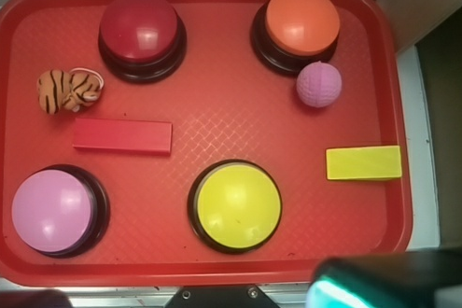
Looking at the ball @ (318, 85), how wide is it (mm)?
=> about 42mm
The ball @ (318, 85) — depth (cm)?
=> about 27.8cm
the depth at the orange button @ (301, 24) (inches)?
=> about 11.0in
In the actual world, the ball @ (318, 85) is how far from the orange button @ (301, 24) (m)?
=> about 0.060m
